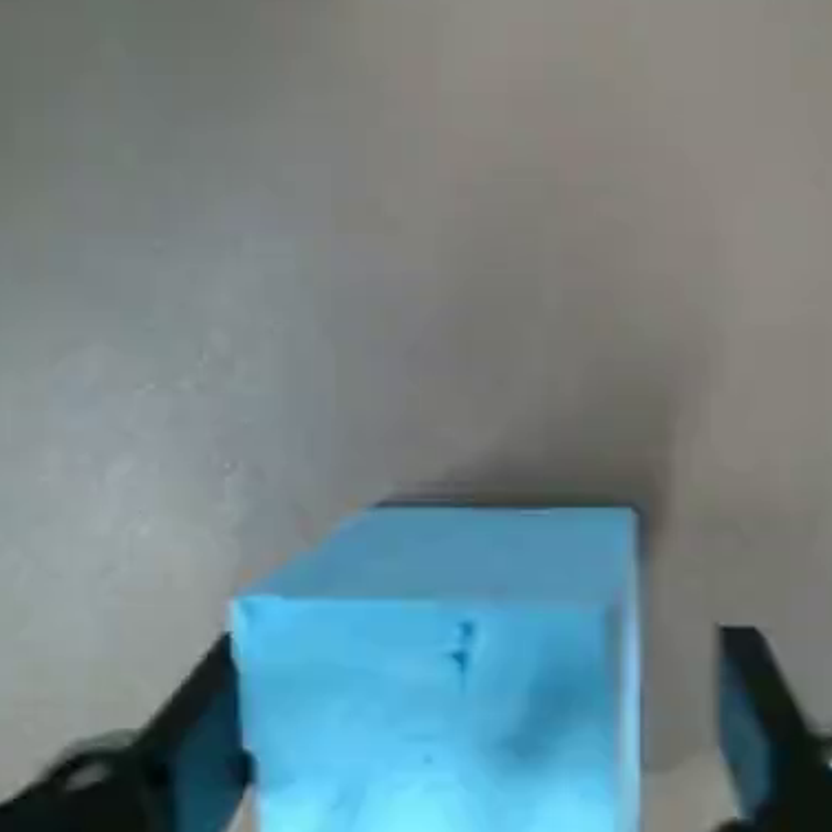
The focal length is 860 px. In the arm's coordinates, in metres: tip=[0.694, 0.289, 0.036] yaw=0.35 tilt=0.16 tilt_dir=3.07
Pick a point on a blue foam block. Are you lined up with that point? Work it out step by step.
Blue foam block: pixel (444, 694)
Where the gripper would land: (498, 642)
Gap right in the image ≈ -0.001 m
Gap up in the image ≈ 0.005 m, ignoring height (the point only appears below the landing spot because of the viewpoint)
Image right, in the arm's axes = (cos(yaw), sin(yaw)) = (cos(0.35), sin(0.35)) = (0.939, 0.343)
Image up, in the arm's axes = (-sin(yaw), cos(yaw)) = (-0.343, 0.939)
Move = gap right × image right + gap up × image up = -0.001 × (0.939, 0.343) + 0.005 × (-0.343, 0.939) = (-0.003, 0.004) m
Goal = tip + move = (0.694, 0.289) + (-0.003, 0.004) = (0.691, 0.293) m
Distance to move = √((-0.003)² + 0.004²) = 0.005 m
Lined up (within 0.02 m)? 0.005 < 0.02, so yes
